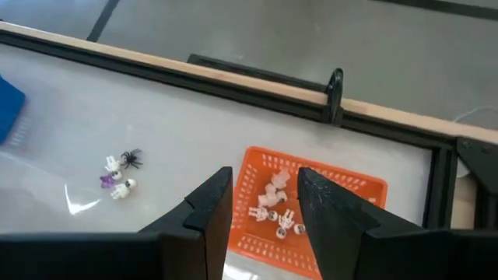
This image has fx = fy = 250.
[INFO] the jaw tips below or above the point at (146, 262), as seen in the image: above
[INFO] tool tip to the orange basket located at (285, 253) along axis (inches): 5.1
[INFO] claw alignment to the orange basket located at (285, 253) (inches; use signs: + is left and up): -1.3, -6.7
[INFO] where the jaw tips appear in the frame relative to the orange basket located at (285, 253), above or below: above
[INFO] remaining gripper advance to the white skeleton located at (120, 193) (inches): 7.7
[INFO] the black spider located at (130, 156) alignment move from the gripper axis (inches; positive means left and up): +6.9, -3.7
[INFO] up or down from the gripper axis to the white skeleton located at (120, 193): down
